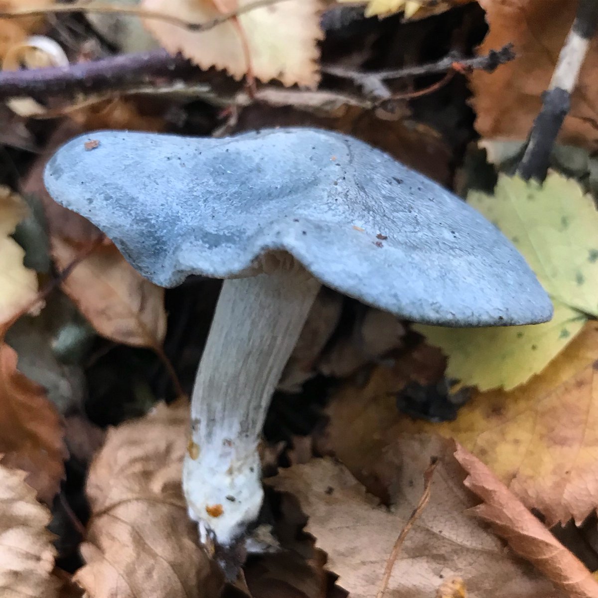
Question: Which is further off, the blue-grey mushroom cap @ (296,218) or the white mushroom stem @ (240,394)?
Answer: I'd go with the white mushroom stem.

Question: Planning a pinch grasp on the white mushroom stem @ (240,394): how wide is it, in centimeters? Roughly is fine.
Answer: Maybe 1 centimeter.

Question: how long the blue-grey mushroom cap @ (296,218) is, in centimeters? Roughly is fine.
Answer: About 6 centimeters.

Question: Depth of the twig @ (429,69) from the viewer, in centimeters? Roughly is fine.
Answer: I'd estimate 12 centimeters.

